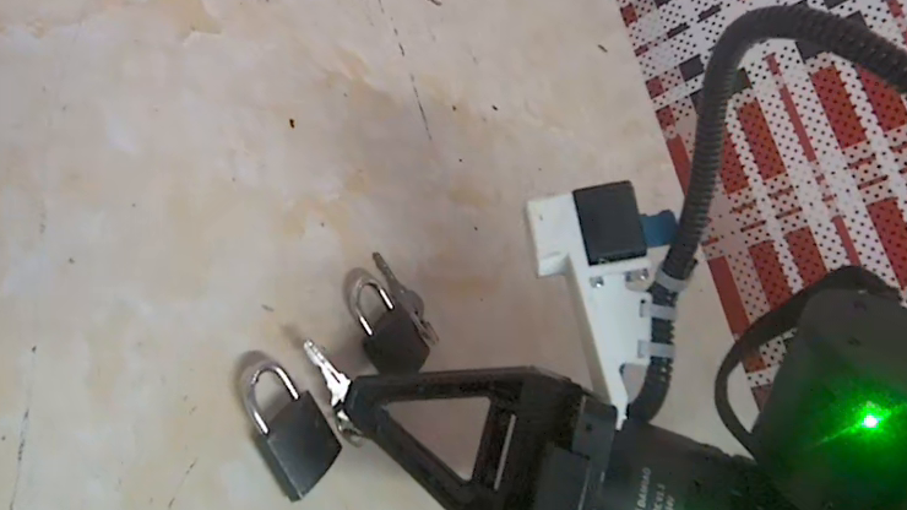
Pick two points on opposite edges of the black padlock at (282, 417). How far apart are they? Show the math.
Actual size ≈ 5.3 cm
Edge pixels: (251, 362), (318, 481)
Size in the image = √((318 − 251)² + (481 − 362)²) = 137 px
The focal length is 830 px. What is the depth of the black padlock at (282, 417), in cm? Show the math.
Distance = focal length × actual size / size in the image = 830 × 5.3 / 137 = 32.1 cm
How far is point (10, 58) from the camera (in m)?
0.329
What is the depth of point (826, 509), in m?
0.277
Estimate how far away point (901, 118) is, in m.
0.681
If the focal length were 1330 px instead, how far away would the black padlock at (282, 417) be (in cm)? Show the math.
Distance = focal length × actual size / size in the image = 1330 × 5.3 / 137 = 51.5 cm
